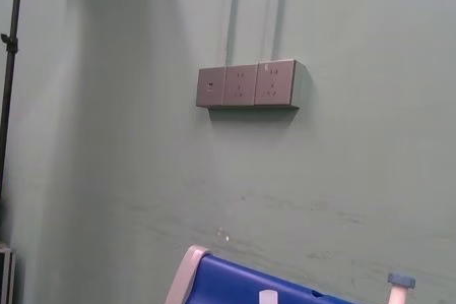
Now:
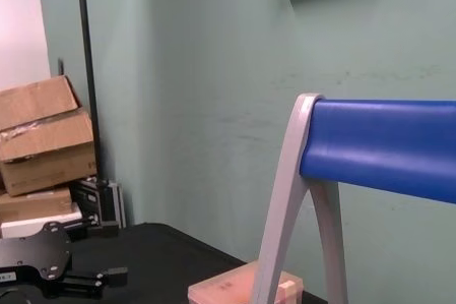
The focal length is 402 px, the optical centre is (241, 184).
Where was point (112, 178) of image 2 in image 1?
[6, 241]
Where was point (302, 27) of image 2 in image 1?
[217, 142]
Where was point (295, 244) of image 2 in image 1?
out of view
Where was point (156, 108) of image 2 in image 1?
[69, 180]
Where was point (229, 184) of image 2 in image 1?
[130, 271]
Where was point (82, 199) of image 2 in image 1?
out of view
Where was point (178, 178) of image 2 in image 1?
[79, 255]
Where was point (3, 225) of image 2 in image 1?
out of view
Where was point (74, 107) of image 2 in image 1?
out of view
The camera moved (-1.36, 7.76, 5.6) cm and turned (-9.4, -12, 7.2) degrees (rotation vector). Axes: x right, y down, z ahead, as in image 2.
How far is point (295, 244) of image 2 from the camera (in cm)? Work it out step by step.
In image 1: out of view, so can't triangulate
Depth ≈ 96.5 cm
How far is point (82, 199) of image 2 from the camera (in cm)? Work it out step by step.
In image 1: out of view, so can't triangulate
Depth ≈ 178.9 cm
